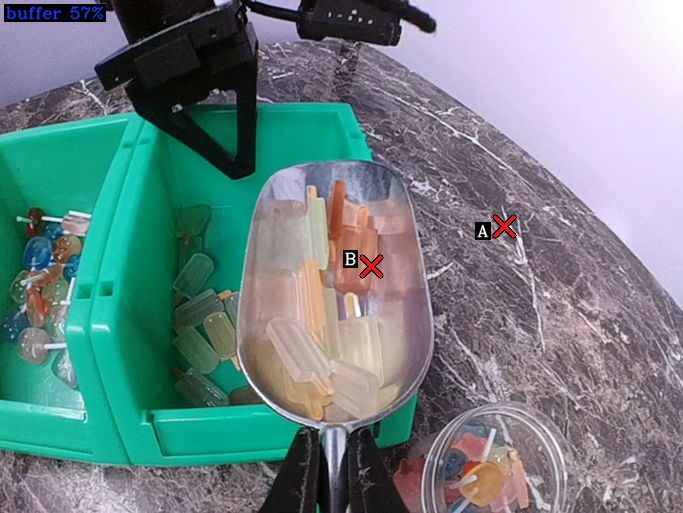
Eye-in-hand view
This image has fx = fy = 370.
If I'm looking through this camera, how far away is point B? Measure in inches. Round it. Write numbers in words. four inches
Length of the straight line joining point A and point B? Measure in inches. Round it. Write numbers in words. eleven inches
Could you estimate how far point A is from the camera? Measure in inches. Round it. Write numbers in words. fourteen inches
